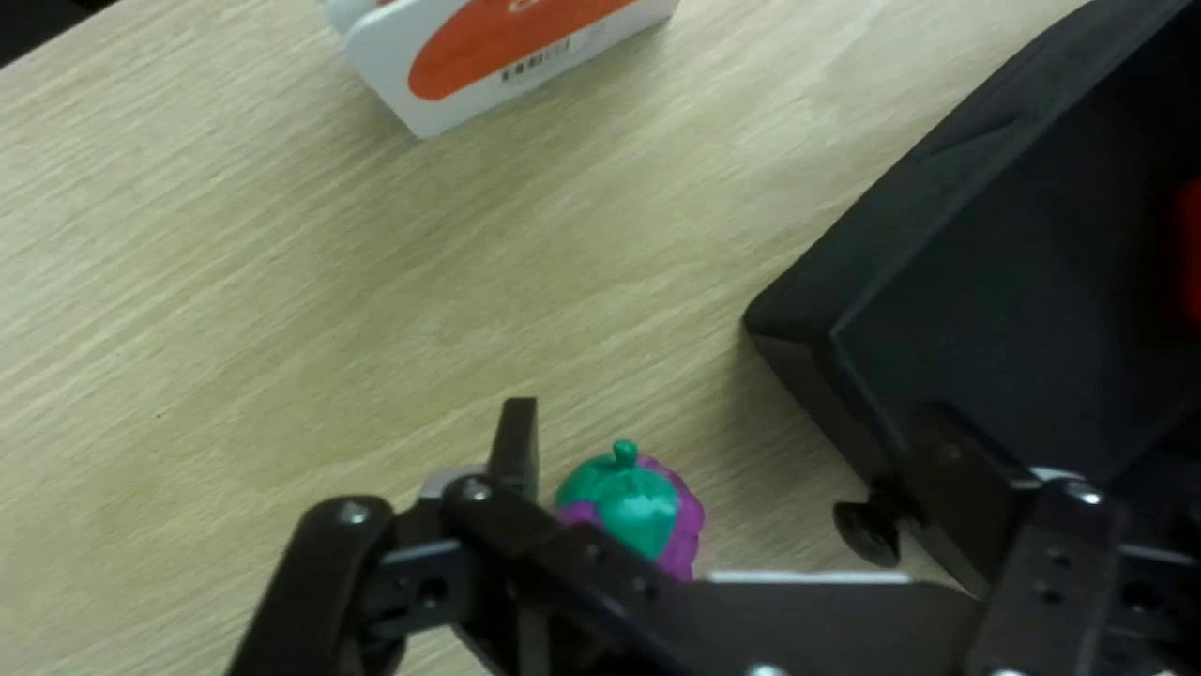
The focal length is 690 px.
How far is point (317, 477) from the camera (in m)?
0.226
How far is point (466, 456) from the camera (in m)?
0.230
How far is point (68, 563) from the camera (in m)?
0.223
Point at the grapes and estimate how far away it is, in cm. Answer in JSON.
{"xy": [630, 499], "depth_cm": 20.1}
